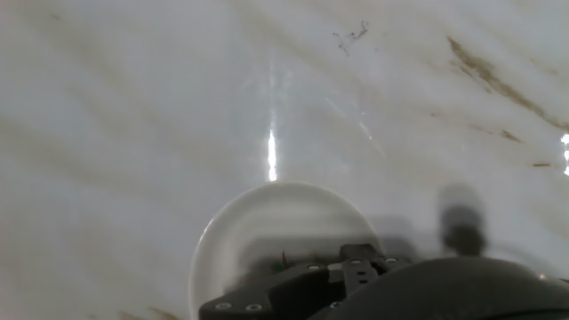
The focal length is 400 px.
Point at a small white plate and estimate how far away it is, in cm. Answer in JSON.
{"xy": [289, 217], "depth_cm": 21.5}
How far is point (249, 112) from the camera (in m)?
0.231
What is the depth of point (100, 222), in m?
0.220
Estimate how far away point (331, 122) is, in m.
0.232
